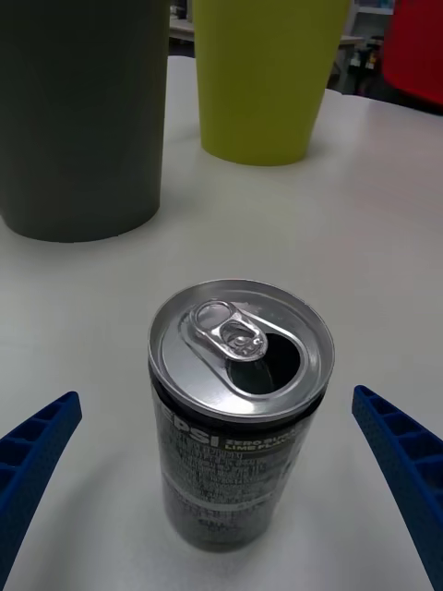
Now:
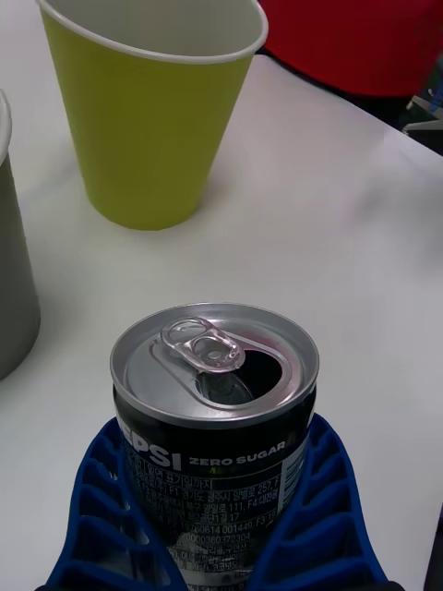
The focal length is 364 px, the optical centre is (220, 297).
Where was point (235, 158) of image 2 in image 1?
[338, 134]
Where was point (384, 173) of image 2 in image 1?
out of view
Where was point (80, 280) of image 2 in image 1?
[201, 184]
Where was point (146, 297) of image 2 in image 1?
[265, 196]
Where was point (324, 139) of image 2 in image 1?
[424, 128]
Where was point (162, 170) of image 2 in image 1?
[283, 71]
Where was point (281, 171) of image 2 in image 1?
[385, 141]
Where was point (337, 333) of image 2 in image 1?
out of view
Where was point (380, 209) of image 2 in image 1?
out of view
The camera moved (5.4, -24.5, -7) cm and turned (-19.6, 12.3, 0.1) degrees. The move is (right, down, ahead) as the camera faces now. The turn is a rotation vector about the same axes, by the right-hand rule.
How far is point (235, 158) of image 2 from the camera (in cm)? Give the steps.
Match in image 1: (338, 134)
Lens distortion: small
With the camera's turn undone = (338, 134) rotated by (19.6, -12.3, -0.1) degrees = (273, -36)
Parallax in y = -36 - 158 = -194 px
Pixels from centre = -36 - 297 = -333 px
Depth = (focal length · move down - pixels from centre · move ahead) / parallax = (364 · (-24.5) - (-333) · (-7)) / (-194) = (-8918 - 2331) / (-194) = -11249 / (-194) = 58.0 cm
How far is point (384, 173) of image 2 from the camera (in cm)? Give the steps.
Match in image 1: out of view, so can't triangulate
Depth ≈ 64.9 cm
